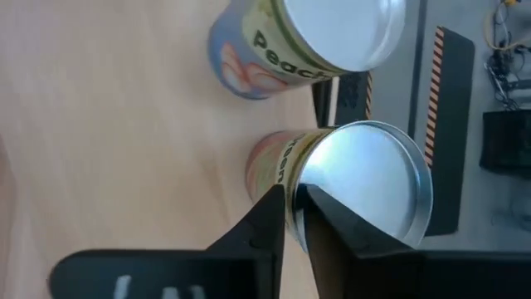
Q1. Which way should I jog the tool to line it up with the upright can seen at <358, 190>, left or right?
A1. right

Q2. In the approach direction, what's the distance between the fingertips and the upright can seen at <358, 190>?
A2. approximately 1.1 cm

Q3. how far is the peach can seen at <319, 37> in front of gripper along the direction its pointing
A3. approximately 1.5 cm

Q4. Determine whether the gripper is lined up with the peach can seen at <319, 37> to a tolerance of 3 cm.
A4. no

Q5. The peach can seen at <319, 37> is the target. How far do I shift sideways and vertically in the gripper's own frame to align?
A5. right: 0.8 cm / up: 6.0 cm

